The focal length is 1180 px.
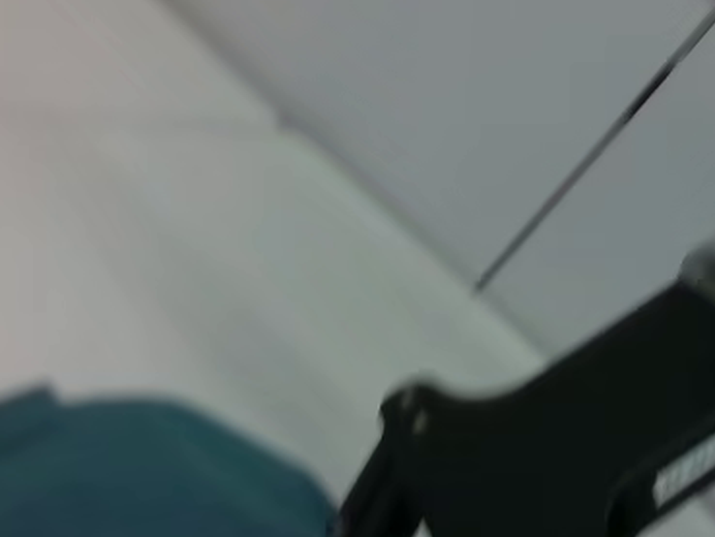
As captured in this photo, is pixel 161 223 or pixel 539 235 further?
pixel 539 235

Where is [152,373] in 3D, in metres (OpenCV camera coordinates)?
(-0.083, 0.043, 0.482)

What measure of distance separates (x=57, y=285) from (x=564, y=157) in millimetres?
410

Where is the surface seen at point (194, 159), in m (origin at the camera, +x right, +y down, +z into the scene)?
(-0.095, -0.063, 0.703)

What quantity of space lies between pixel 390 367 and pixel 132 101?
0.745ft

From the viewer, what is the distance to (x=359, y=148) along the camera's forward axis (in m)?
0.867

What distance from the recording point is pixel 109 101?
2.281ft

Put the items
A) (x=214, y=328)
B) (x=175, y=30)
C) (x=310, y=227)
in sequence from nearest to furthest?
(x=214, y=328) < (x=310, y=227) < (x=175, y=30)

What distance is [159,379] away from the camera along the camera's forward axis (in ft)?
1.580

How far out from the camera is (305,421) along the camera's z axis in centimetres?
53.4

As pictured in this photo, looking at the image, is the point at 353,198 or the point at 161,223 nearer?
the point at 161,223

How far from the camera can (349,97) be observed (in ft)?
2.842

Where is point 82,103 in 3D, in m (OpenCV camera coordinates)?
(-0.151, -0.090, 0.668)

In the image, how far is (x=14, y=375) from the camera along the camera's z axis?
1.403 ft

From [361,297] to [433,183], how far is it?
0.575 feet

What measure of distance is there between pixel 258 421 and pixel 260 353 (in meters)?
0.056

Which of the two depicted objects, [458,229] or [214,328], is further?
[458,229]

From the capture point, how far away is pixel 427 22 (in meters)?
0.833

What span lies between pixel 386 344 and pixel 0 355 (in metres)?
0.272

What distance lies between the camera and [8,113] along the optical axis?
599 millimetres

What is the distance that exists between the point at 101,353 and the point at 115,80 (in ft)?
0.964

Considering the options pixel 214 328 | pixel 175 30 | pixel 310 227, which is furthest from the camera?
pixel 175 30

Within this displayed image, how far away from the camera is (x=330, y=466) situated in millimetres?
517
